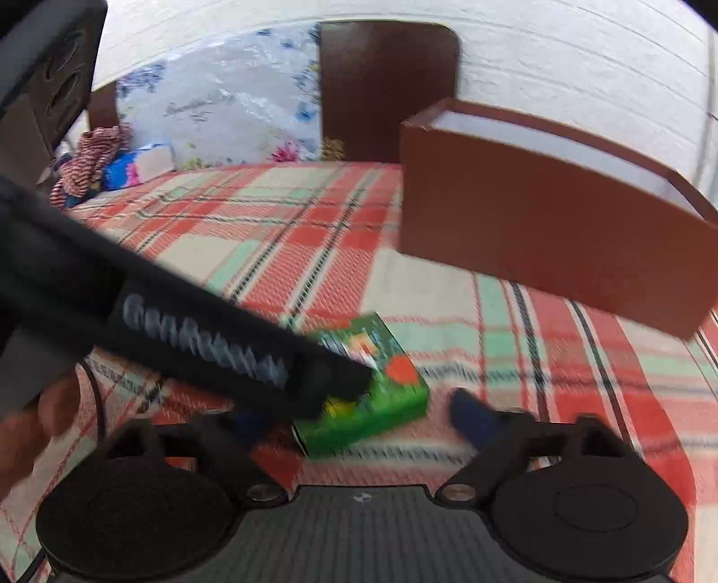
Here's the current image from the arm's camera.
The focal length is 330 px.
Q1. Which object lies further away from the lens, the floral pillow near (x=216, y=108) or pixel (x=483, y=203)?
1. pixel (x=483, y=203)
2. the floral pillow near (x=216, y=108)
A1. 2

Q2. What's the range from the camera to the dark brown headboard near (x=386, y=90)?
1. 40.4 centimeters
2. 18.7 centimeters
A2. 1

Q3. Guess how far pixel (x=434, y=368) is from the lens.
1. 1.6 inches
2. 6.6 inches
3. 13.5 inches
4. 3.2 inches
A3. 2

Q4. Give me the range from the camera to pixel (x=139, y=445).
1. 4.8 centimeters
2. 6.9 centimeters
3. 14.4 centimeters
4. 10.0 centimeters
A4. 2

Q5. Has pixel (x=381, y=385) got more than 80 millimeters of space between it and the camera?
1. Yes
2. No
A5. 1

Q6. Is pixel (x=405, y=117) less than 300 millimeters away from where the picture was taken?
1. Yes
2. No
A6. 2

